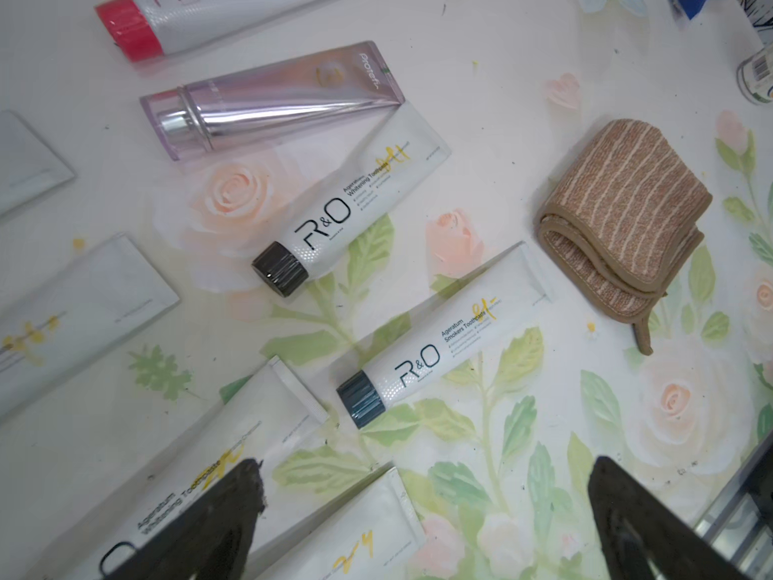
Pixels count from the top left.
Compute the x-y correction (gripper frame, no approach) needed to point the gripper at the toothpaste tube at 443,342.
Right 0.6 centimeters and down 3.8 centimeters.

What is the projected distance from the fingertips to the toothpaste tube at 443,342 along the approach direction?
12.0 centimeters.

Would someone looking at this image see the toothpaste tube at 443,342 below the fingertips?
No.

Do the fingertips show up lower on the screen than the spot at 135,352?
Yes.

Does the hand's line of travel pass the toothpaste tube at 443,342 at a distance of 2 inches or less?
Yes.

